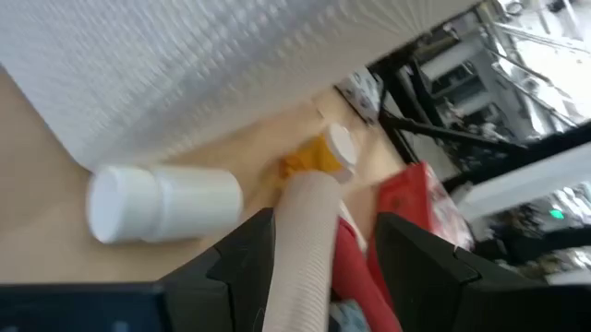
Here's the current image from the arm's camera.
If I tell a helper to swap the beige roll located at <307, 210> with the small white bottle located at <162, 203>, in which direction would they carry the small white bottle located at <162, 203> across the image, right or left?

right

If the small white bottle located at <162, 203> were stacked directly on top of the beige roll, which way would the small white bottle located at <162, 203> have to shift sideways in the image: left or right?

right

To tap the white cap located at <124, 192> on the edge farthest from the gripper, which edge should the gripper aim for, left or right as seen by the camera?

left

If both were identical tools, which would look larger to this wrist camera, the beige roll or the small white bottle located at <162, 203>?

the small white bottle

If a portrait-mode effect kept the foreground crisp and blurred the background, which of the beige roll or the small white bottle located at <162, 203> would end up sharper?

the small white bottle

